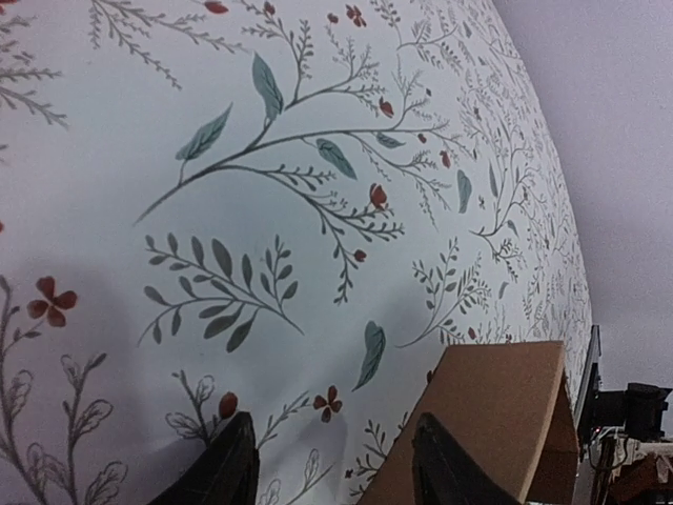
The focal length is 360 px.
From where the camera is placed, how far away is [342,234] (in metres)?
0.136

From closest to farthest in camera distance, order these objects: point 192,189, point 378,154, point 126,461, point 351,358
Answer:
1. point 126,461
2. point 192,189
3. point 351,358
4. point 378,154

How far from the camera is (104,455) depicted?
2.64 inches

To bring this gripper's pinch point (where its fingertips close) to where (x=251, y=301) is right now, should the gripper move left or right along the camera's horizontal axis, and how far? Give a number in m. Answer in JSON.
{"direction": "left", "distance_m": 0.025}

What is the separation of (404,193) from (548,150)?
0.434 meters

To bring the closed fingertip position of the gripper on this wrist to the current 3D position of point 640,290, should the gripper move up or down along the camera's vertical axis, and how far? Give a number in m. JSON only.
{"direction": "down", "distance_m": 0.035}

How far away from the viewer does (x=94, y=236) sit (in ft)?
0.253

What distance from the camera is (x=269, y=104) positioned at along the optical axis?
12.3cm

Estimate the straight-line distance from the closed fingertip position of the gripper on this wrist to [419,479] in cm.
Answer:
2.7

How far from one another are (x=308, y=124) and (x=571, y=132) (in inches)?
24.66

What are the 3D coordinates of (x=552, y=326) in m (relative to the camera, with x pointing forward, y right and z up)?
(0.327, 0.233, -0.085)

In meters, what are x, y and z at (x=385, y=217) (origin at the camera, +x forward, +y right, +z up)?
(0.156, 0.023, 0.013)

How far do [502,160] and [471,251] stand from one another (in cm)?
12.6

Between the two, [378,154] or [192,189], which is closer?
[192,189]

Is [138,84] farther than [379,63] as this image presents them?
No

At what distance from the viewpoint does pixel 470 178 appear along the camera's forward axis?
0.228 metres

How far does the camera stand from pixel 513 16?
53.0 cm

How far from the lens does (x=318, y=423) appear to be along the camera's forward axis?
0.113 metres

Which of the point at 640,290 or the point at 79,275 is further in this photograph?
the point at 640,290

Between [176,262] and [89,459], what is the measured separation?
2.30 inches

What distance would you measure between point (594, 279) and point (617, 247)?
83 millimetres

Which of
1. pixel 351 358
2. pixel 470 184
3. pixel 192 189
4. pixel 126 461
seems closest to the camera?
pixel 126 461

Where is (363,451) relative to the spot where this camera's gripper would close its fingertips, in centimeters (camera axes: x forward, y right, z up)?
(3.1, 1.1, -2.7)

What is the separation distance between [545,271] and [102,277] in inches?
14.82

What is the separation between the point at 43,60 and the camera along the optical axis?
69mm

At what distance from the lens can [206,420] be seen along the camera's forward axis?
8.8 centimetres

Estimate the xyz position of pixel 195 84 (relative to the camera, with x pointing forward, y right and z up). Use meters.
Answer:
(0.103, -0.045, 0.053)
